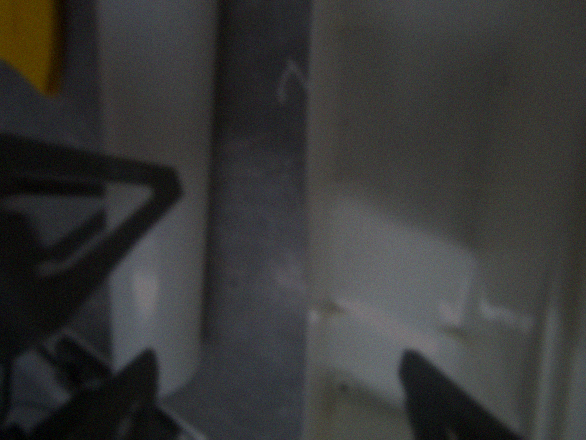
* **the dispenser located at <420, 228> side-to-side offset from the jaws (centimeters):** right: 8
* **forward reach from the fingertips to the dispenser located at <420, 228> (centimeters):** 7
